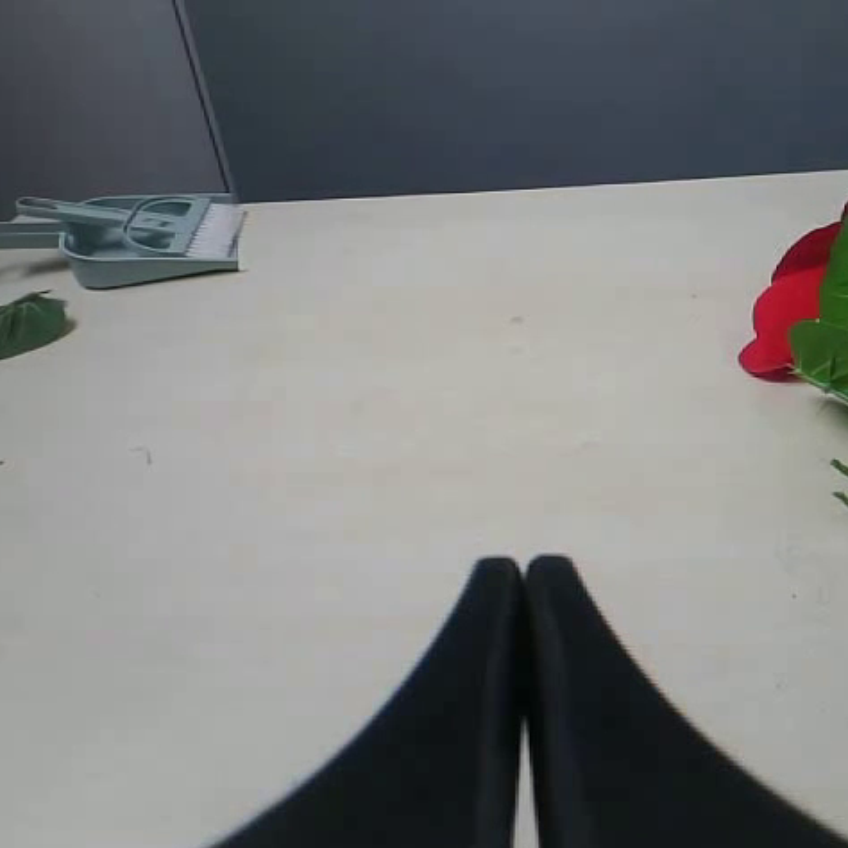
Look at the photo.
From the tips of the fingers, how far forward along the approach axis is the red flower? Roughly is fine.
=> 33 centimetres
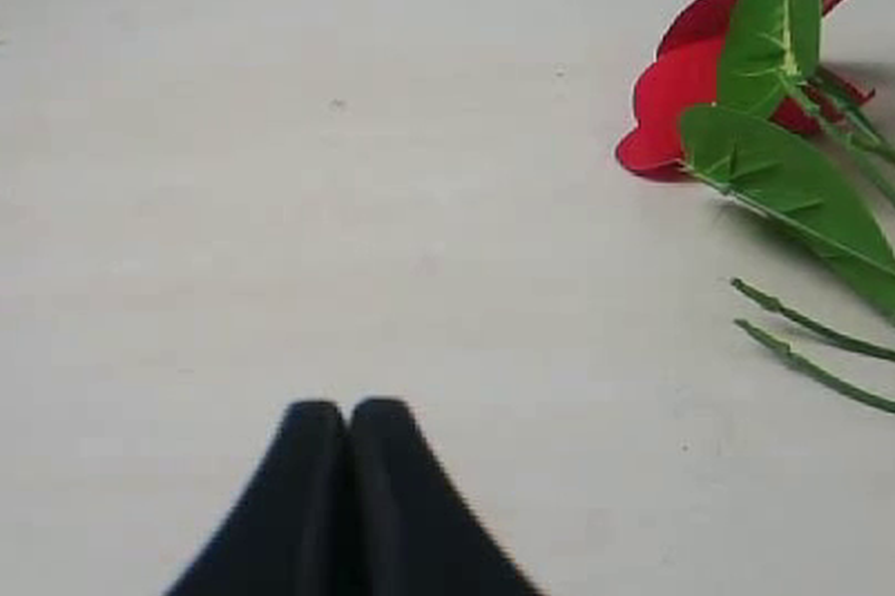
From the tips of the fingers, how far forward along the approach axis is the red flower? Roughly is fine.
=> 33 centimetres
